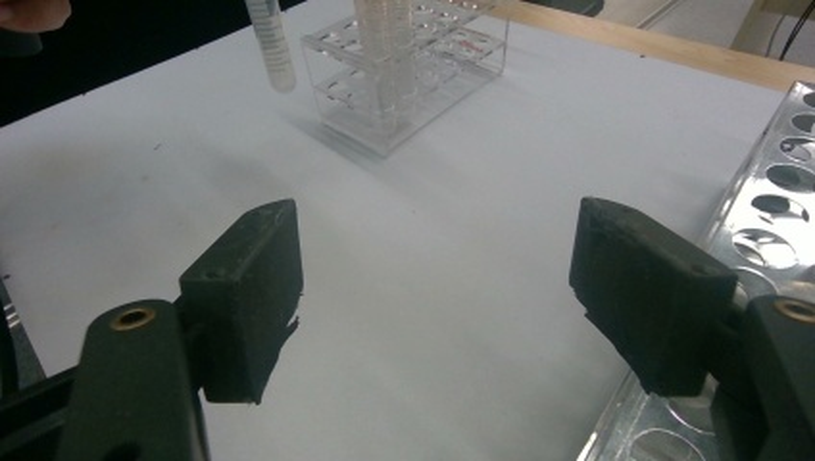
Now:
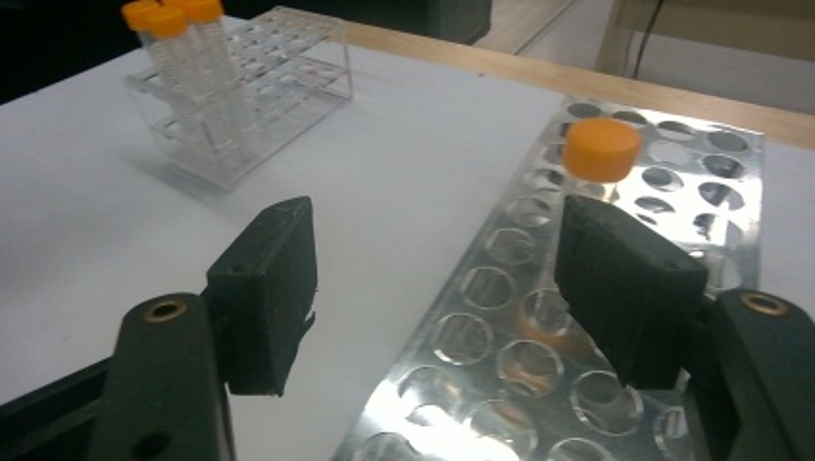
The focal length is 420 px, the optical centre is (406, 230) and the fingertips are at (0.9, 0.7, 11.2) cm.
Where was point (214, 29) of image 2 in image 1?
out of view
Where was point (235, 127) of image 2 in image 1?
[398, 93]
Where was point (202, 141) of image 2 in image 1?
[369, 104]
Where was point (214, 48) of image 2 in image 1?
[398, 11]
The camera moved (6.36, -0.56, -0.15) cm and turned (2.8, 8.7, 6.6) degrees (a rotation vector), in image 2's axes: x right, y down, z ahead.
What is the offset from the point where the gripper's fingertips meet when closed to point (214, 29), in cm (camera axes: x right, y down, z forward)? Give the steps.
Same point in image 1: out of view, so can't triangulate
Depth by eye: about 26.3 cm
Right of the camera: about -12.2 cm
Down from the camera: about -12.7 cm
From the fingertips = (right, down, depth) - fingertips = (-12.2, -12.7, 26.3) - (0.9, 0.7, 11.2) = (-13.1, -13.4, 15.1) cm
Would closing now pinch that exact spot? no
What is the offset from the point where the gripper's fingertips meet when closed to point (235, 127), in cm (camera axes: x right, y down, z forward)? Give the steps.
Same point in image 1: (398, 93)
Lens distortion: small
Corrected for the turn = (398, 93) rotated by (-2.8, -8.7, -6.6) degrees = (320, 119)
Shift in x = 320 - 235 = 85 px
Pixels from centre = 320 - 406 = -86 px
Depth = (focal length * move right - pixels from centre * move ahead) / shift = (420 * 6.36 - (-86) * (-0.15)) / 85 = (2671.2 - 12.9) / 85 = 2658.3 / 85 = 31.3 cm
Right of the camera: about -12.9 cm
Down from the camera: about -7.7 cm
From the fingertips = (right, down, depth) - fingertips = (-12.9, -7.7, 31.3) - (0.9, 0.7, 11.2) = (-13.8, -8.4, 20.1) cm
Would closing now pinch that exact spot? no
